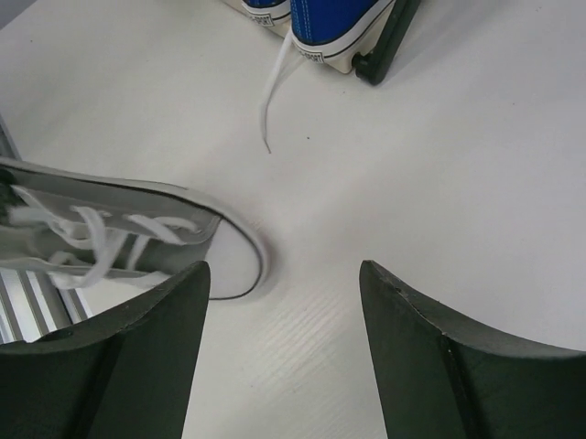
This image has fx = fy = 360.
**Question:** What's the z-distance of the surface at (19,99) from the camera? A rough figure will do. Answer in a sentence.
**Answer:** Measured from the camera, the surface at (19,99) is 521 mm away.

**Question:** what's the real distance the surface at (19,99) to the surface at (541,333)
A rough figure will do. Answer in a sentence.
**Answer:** In the real scene, the surface at (19,99) and the surface at (541,333) are separated by 694 mm, point to point.

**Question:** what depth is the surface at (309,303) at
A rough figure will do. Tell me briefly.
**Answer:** The depth of the surface at (309,303) is 317 mm.

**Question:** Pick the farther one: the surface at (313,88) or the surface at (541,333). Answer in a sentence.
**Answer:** Between the surface at (313,88) and the surface at (541,333), the object deeper in the scene is the surface at (313,88).

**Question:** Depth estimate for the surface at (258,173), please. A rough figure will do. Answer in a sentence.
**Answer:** The camera sees the surface at (258,173) at a depth of 375 mm.

